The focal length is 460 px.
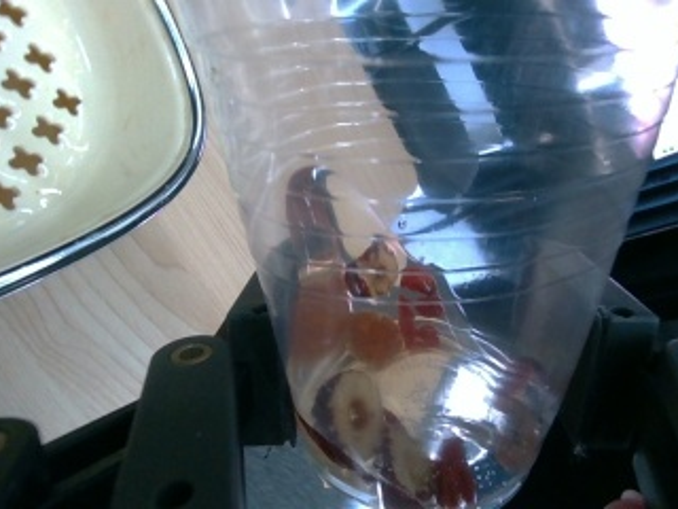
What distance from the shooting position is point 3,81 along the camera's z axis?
121mm

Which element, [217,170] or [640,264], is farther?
[640,264]

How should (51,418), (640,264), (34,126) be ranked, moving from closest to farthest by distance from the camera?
(34,126) < (51,418) < (640,264)

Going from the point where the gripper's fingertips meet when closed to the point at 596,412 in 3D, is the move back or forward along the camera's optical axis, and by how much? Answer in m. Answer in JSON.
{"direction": "back", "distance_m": 0.038}

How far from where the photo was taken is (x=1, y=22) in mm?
124

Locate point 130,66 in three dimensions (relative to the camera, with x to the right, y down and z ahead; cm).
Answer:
(-5.9, -5.3, 13.4)

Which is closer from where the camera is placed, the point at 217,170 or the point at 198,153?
the point at 198,153

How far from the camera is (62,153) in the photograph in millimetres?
126

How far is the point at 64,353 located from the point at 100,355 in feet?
0.049

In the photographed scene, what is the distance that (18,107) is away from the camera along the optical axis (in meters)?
0.122

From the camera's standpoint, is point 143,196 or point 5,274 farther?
point 143,196

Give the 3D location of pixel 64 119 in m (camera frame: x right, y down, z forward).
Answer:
(-0.074, -0.036, 0.129)

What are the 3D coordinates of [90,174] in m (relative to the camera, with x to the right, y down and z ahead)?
(-0.064, -0.020, 0.123)

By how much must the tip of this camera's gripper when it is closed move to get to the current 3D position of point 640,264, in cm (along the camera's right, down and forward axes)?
(78.5, 1.9, 105.0)

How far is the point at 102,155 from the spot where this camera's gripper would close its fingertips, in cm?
8.8

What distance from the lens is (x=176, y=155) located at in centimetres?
12.4

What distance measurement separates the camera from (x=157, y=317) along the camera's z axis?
0.245m

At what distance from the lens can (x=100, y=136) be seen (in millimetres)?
132

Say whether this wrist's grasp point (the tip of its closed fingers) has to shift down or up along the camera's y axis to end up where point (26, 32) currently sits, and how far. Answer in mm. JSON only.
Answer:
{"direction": "up", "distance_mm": 65}

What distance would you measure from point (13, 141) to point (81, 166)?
15mm

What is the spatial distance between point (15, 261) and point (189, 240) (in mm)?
186

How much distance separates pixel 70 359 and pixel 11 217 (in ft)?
0.388

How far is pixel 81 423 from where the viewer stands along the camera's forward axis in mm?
204

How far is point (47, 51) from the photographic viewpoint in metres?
0.131

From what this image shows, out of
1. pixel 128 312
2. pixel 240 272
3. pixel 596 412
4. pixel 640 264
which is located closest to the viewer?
pixel 596 412

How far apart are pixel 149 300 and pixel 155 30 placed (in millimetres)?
149

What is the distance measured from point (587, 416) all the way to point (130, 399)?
208 millimetres
